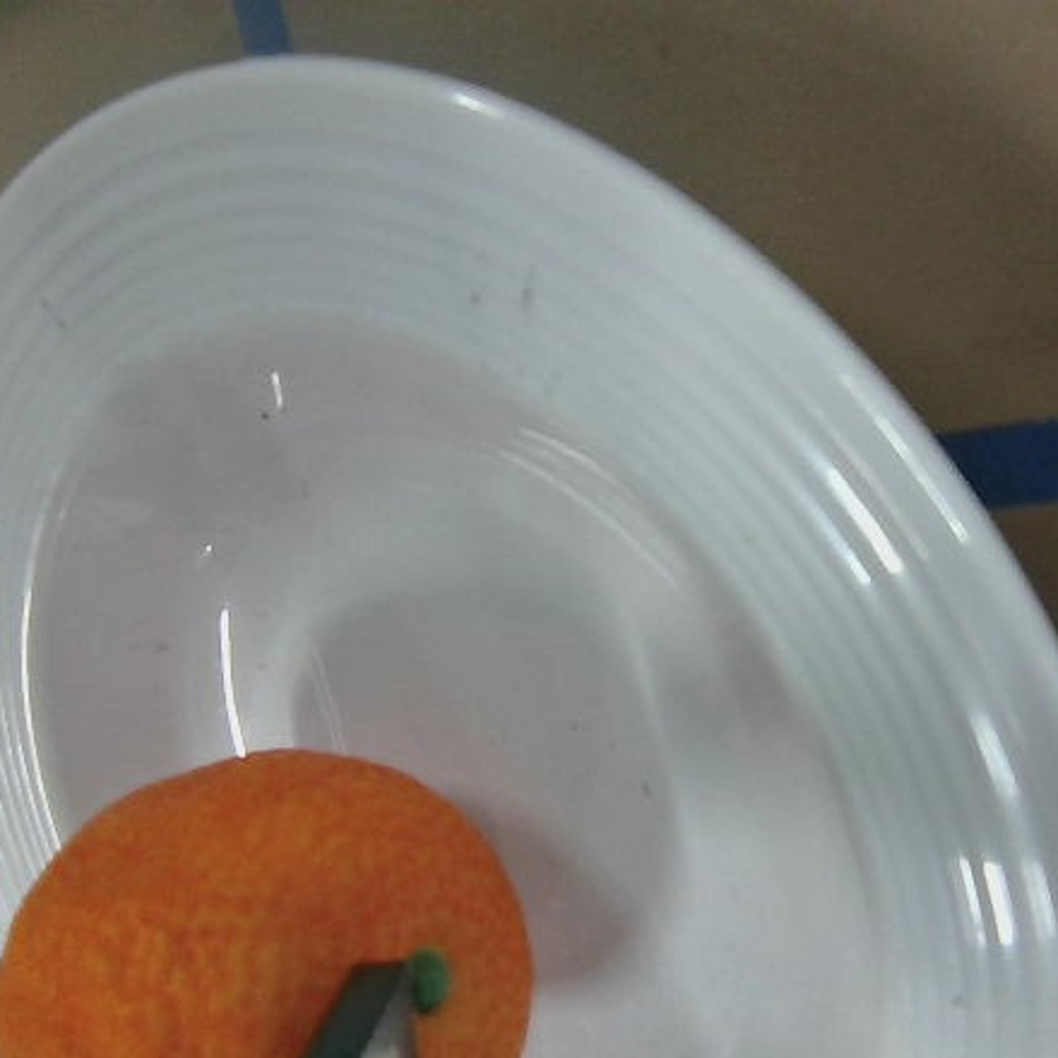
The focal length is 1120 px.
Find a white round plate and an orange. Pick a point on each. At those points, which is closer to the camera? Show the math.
White round plate: pixel (357, 419), depth ≈ 15.9 cm
Orange: pixel (186, 943), depth ≈ 13.3 cm
Comparison: 13.3 < 15.9
Closer to the camera: orange
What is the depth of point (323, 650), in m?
0.187
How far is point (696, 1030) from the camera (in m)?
0.169
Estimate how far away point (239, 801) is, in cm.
14.9
